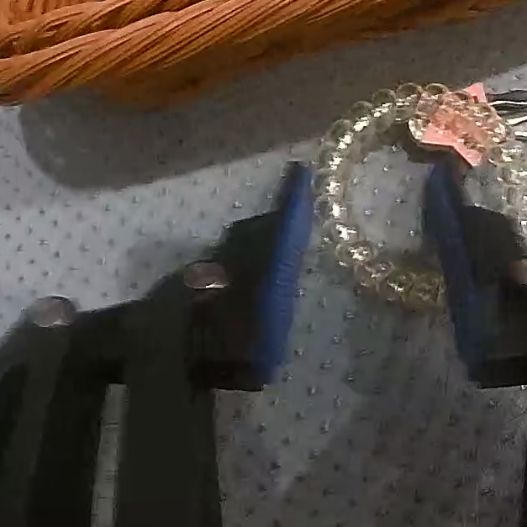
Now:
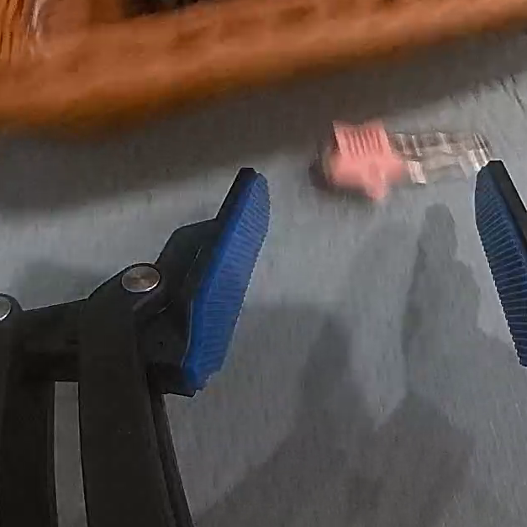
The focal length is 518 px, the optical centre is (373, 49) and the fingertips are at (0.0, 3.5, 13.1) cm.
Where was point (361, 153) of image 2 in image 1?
[457, 114]
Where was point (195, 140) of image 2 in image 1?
[276, 105]
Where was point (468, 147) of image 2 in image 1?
out of view
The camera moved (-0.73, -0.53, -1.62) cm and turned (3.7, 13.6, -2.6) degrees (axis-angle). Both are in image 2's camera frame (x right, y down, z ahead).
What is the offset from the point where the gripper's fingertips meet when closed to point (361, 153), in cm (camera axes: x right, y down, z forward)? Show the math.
Same point in image 1: (457, 114)
Lens distortion: small
Corrected for the turn = (457, 114) rotated by (-3.7, -13.6, 2.6) degrees = (330, 149)
Disparity in x = 330 - 361 = -31 px
Pixels from centre = 330 - 373 = -43 px
Depth = (focal length * move right - pixels from centre * move ahead) / disparity = (518 * (-0.73) - (-43) * (-1.62)) / (-31) = (-378.14 - 69.66) / (-31) = -447.8 / (-31) = 14.4 cm
Right of the camera = (x - centre x) * depth / focal length = (361 - 373) * 14.4 / 518 = -0.3 cm
Down from the camera = (y - centre y) * depth / focal length = (153 - 49) * 14.4 / 518 = 2.9 cm
Offset = (right, down, depth) - fingertips = (-0.3, 2.9, 14.4) - (0.0, 3.5, 13.1) = (-0.3, -0.6, 1.3) cm
Between the fingers? no
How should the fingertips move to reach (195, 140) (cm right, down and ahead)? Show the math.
Same point in image 1: (276, 105)
Lens distortion: too large to triangulate
Depth ≈ 14.6 cm
Right of the camera ≈ -5.3 cm
Down from the camera ≈ 2.7 cm
Offset = (right, down, depth) - fingertips = (-5.3, 2.7, 14.6) - (0.0, 3.5, 13.1) = (-5.3, -0.8, 1.5) cm
Between the fingers? no
